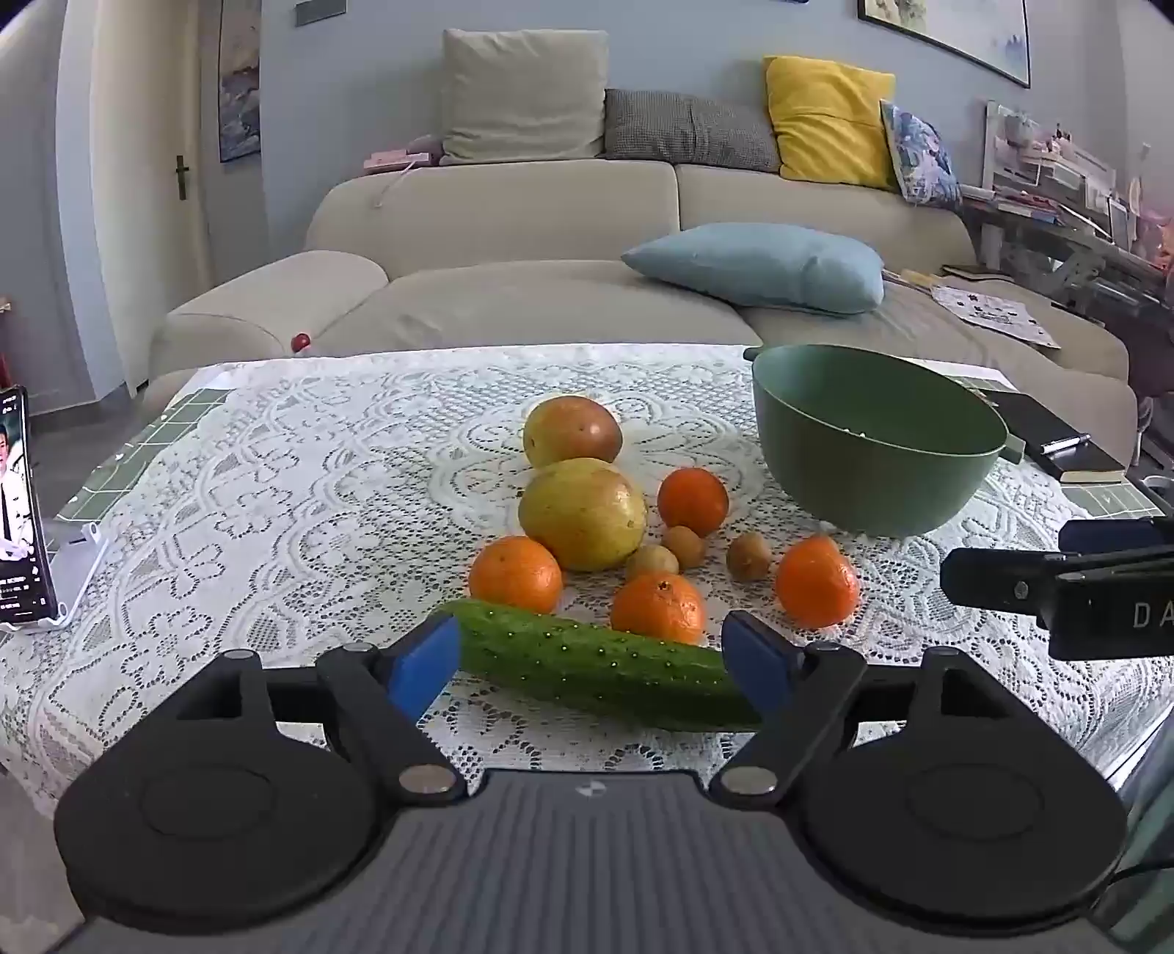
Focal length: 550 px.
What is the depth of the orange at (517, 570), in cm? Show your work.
Actual span ~ 4.5 cm
Endpoints: (473, 561), (562, 581)
Span in the image = sqrt((562 - 473)**2 + (581 - 561)**2) = 91 px
Distance from the camera = focal length * actual span / span in the image = 550 * 4.5 / 91 = 27.2 cm
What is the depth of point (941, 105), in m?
1.20
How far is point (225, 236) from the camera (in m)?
2.18
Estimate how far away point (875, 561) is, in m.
0.31
